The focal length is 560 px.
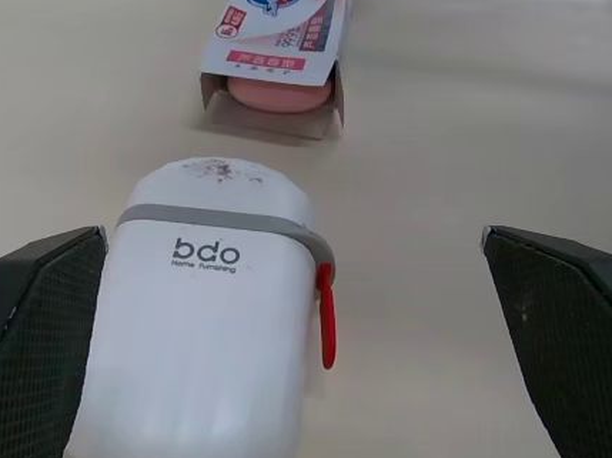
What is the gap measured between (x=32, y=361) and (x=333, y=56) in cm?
20.8

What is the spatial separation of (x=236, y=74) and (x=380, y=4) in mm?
129

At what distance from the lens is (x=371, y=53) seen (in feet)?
0.957

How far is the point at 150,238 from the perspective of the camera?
162 millimetres

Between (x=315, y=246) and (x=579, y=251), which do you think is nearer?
(x=579, y=251)

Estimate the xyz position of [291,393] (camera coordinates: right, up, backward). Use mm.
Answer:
(-4, -42, -147)

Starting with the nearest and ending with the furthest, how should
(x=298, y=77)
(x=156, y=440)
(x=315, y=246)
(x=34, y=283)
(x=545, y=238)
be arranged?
(x=34, y=283)
(x=545, y=238)
(x=156, y=440)
(x=315, y=246)
(x=298, y=77)

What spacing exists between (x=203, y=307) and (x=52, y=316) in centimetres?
7.8

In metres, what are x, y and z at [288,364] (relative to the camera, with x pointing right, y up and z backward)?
(-0.005, -0.036, -0.150)

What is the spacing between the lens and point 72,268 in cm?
8.1

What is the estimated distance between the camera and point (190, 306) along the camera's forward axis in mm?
149

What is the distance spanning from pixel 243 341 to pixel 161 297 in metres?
0.025

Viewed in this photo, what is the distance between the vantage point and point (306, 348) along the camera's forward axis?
0.161 metres

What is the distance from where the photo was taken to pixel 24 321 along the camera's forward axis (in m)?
0.065

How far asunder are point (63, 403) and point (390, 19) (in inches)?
11.41

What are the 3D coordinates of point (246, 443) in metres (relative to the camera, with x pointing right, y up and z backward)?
(-0.014, -0.051, -0.135)

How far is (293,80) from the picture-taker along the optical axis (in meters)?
0.240

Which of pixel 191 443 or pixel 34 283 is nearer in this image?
pixel 34 283

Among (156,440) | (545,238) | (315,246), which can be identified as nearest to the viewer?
(545,238)

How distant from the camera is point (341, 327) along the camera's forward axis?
18.2cm

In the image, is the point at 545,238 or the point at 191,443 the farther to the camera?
the point at 191,443

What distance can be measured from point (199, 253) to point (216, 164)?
0.038m

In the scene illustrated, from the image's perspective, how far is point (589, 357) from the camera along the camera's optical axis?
0.077m
